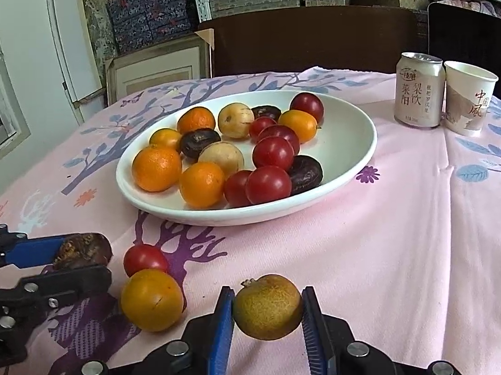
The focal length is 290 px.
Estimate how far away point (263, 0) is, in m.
0.907
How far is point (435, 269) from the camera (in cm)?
16.1
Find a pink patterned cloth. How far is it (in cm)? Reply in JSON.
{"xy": [471, 253], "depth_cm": 16.2}
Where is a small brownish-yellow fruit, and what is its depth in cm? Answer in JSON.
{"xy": [267, 307], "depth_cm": 10.5}
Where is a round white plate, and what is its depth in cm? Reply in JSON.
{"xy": [345, 140], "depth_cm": 26.9}
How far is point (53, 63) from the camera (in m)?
0.925
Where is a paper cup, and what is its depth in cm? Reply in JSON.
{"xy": [469, 93], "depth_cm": 24.5}
